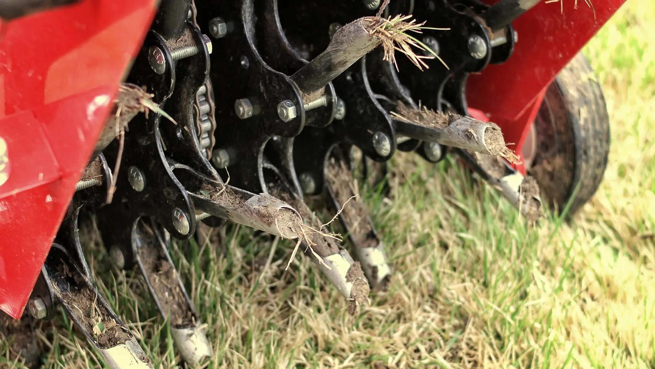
Estimate how far from the lens the hex bolt near (174, 54) is.

76 cm

quick check: the black rubber wheel or the curved metal tine near (323, 247) closer to cam?

the curved metal tine

